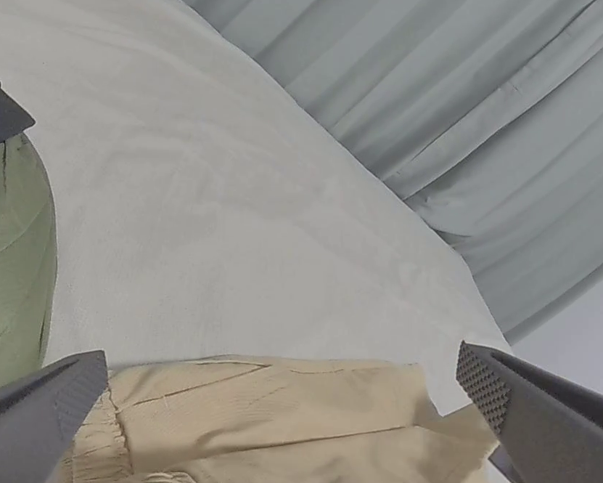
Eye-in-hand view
Between pixel (517, 220) and pixel (43, 436), the one closer to the camera is pixel (43, 436).
Measured from the camera, the closer of pixel (551, 226) and pixel (548, 40) is pixel (548, 40).
Pixel (123, 479) lies at roughly 171 mm from the camera.
The direct distance between pixel (517, 282) and pixel (43, 436) works out to 2057 mm.
